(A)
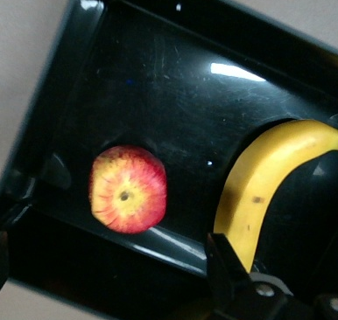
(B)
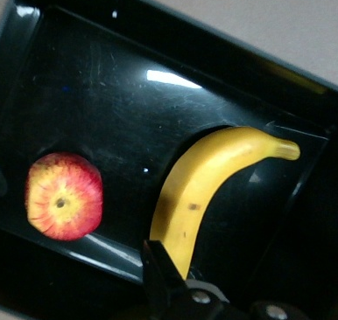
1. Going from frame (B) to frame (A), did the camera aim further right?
no
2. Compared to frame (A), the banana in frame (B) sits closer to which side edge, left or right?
left
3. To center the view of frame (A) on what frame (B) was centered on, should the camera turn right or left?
right
